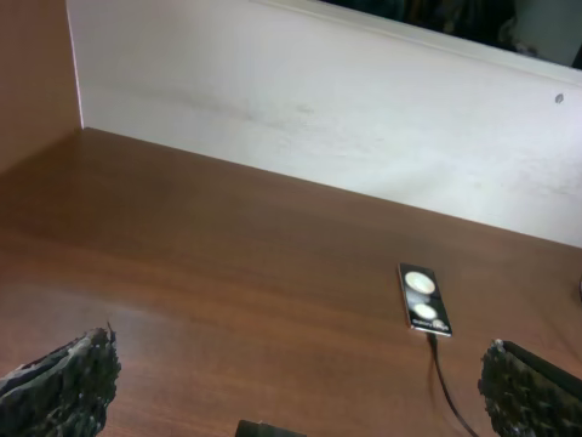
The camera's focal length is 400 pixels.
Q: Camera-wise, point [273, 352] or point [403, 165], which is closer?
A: point [273, 352]
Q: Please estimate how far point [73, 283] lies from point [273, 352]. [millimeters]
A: 293 millimetres
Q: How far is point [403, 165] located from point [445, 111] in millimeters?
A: 153 millimetres
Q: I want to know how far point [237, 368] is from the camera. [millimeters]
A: 493 millimetres
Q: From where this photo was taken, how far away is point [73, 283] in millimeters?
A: 556 millimetres
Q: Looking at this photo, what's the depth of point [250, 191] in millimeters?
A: 871 millimetres
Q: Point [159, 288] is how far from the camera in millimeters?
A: 579 millimetres
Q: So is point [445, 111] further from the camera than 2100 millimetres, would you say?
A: no
